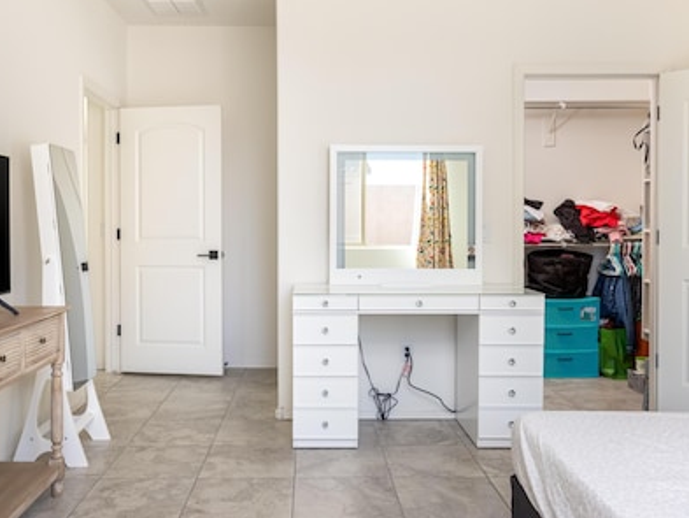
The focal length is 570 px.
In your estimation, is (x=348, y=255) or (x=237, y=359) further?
(x=237, y=359)

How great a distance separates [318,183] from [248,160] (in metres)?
1.39

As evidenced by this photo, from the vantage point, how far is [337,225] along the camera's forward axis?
331cm

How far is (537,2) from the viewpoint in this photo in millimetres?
3405

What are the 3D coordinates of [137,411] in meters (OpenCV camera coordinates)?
(-1.29, 0.95, 3.52)

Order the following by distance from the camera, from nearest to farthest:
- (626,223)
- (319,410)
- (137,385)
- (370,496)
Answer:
(370,496)
(319,410)
(137,385)
(626,223)

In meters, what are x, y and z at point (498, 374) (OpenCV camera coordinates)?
(0.81, 0.61, 3.06)

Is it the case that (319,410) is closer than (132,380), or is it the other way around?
(319,410)

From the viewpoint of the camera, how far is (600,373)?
4597 millimetres

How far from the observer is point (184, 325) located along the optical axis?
14.1 ft

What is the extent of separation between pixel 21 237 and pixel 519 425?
2.45m

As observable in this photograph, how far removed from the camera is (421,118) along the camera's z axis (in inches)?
134

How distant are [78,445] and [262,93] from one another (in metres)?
2.92

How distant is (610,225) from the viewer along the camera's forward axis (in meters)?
4.90

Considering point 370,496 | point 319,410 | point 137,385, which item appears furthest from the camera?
point 137,385

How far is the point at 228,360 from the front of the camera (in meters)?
4.61

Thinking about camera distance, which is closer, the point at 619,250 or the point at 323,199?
the point at 323,199

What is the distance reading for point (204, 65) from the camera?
4.46 meters

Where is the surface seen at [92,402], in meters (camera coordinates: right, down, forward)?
(-1.36, 0.77, 3.01)

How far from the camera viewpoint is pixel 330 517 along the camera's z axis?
227cm

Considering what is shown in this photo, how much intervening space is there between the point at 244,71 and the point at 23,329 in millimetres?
3025

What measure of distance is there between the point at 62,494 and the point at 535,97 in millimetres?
4495

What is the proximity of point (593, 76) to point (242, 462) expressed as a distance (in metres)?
2.95
